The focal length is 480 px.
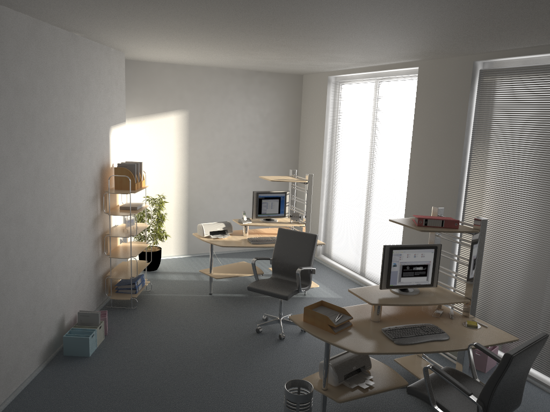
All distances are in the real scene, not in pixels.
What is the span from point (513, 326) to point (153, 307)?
3894 mm

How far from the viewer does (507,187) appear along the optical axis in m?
4.60

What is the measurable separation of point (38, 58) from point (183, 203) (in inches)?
149

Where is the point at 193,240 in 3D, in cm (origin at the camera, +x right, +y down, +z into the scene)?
(-132, 56, 771)

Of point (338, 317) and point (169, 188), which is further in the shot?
point (169, 188)

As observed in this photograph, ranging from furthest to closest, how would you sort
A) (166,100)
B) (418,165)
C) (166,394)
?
(166,100) > (418,165) > (166,394)

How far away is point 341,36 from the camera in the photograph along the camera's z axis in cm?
407

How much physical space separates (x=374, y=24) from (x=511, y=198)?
2246mm

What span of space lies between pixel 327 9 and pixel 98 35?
8.46ft

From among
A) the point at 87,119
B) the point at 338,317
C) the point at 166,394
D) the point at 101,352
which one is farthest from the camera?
the point at 87,119

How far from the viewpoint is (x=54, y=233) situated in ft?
14.4

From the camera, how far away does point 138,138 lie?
7.04 metres

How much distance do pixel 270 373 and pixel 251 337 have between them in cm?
72

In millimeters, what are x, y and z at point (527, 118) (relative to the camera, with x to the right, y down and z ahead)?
(2323, -802, 4378)

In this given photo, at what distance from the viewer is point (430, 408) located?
389cm

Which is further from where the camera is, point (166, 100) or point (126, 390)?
point (166, 100)

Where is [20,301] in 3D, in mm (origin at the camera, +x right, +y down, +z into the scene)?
(-2063, 776, 3855)

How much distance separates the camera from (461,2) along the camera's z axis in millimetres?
2763

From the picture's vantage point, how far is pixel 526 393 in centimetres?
418

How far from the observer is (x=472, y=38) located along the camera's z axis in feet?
12.8

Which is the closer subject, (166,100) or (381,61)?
(381,61)

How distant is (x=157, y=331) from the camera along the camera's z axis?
5.03m

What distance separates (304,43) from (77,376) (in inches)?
144
